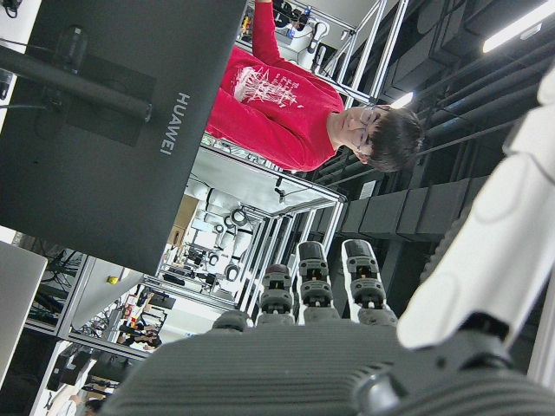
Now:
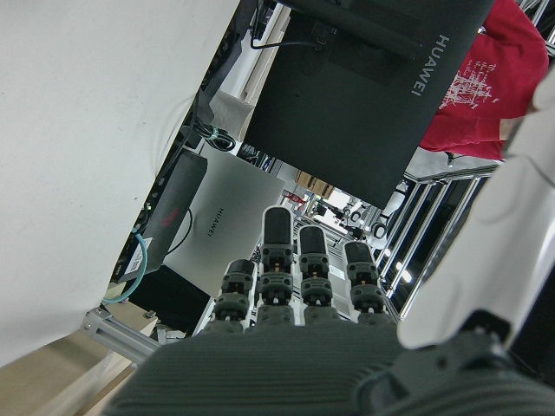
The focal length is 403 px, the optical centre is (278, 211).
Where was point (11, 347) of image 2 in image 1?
out of view
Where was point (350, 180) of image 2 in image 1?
[113, 249]
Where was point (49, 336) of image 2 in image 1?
out of view
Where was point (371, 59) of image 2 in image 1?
[113, 119]
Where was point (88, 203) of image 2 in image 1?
out of view
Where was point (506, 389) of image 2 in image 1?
on the gripper
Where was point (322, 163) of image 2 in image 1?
[77, 233]
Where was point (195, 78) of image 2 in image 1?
out of view
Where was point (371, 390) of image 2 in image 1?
on the gripper
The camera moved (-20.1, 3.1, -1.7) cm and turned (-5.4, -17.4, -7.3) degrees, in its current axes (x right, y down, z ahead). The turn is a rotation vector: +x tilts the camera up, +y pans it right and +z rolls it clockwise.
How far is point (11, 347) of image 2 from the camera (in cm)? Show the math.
In image 1: out of view, so can't triangulate
Estimated depth ≈ 43.2 cm
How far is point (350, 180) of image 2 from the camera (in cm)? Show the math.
In image 1: (113, 249)
Lens distortion: small
With the camera's turn undone = (113, 249) rotated by (5.4, 17.4, 7.3) degrees = (243, 197)
Shift in x = 243 - 350 = -107 px
Pixels from centre = 243 - 278 = -35 px
Depth = (focal length * move right - pixels from centre * move ahead) / shift = (403 * (-20.1) - (-35) * (-1.7)) / (-107) = (-8100.3 - 59.5) / (-107) = -8159.8 / (-107) = 76.3 cm
